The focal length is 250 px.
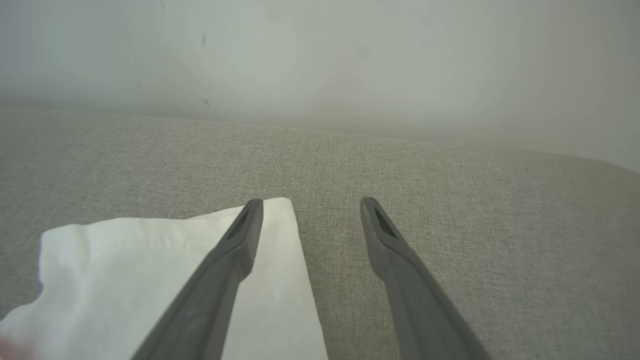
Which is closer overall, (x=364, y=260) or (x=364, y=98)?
(x=364, y=260)

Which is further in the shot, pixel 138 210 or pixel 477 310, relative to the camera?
pixel 138 210

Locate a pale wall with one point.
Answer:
(320, 49)

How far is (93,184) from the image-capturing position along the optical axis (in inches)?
6.30

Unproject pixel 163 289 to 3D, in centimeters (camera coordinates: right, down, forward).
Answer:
(-8.1, 4.6, 12.2)

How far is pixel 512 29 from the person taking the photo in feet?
0.744

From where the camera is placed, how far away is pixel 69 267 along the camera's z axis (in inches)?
4.90

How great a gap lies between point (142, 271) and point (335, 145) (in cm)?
14.5

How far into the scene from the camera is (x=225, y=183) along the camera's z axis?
0.162 metres

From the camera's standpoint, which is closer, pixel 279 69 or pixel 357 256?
pixel 357 256

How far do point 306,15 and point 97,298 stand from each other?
28.3 centimetres

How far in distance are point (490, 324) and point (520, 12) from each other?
27.4 cm

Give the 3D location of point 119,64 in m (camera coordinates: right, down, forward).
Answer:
(-0.266, -0.177, 0.307)

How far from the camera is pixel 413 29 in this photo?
24.0 centimetres

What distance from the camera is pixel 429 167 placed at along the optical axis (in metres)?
0.177

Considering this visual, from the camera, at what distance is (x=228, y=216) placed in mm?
145

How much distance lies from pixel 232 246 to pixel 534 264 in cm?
16.1

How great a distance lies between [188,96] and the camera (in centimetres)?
33.8
